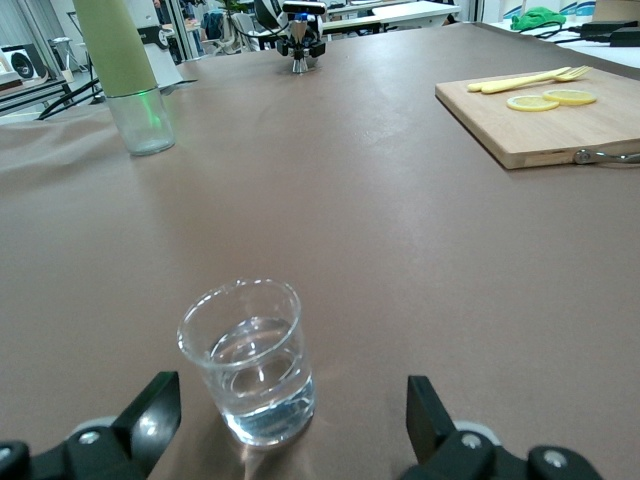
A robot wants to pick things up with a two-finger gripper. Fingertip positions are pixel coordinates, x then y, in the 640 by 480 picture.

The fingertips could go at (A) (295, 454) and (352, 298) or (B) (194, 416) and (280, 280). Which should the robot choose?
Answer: B

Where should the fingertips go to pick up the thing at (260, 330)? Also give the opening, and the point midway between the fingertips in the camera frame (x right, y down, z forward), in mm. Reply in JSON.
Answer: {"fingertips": [[166, 367], [342, 351]], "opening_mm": 83, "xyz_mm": [-32, 55, 180]}

